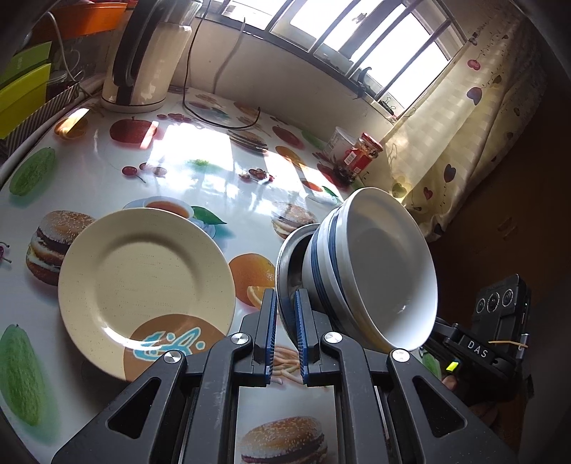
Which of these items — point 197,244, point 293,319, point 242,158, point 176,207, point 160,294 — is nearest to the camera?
point 293,319

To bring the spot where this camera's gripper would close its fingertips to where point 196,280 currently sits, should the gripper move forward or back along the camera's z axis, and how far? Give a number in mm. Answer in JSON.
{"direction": "forward", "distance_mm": 37}

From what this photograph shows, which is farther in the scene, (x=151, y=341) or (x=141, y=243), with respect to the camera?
(x=141, y=243)

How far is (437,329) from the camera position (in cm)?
13.4

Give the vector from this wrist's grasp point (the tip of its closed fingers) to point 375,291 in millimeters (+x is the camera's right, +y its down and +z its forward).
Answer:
(68, 3, 18)

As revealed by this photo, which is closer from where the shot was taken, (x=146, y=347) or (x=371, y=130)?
(x=146, y=347)

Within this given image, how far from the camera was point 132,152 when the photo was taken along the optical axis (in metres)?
0.230

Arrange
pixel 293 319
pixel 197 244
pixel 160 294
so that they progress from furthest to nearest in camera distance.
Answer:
pixel 197 244 → pixel 160 294 → pixel 293 319

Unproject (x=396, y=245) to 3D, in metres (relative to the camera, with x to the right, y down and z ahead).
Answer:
(0.090, 0.005, 0.159)

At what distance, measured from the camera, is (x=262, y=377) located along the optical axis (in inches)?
2.55

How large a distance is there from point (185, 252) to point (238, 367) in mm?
133

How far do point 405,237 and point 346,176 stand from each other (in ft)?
1.274

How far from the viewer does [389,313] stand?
144 mm

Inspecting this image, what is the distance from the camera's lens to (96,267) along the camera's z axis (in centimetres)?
12.4

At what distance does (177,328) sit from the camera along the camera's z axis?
13.7 centimetres

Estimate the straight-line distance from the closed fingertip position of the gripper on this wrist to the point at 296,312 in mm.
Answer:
31

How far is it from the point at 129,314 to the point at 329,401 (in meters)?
0.208

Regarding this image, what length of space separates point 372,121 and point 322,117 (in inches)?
7.39

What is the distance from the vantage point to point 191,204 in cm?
24.0

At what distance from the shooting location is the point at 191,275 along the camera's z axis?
16.9cm

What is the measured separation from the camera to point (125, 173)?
0.208 meters

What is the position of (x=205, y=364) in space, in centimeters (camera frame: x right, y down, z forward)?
(-2.8, 4.5, 6.6)

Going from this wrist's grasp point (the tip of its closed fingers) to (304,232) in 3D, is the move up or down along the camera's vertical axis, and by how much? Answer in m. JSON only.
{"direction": "up", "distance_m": 0.040}

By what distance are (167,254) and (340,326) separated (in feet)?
0.482

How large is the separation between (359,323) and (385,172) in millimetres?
666

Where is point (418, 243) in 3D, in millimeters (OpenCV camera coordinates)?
(111, 3, 156)

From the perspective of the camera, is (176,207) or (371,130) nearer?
(176,207)
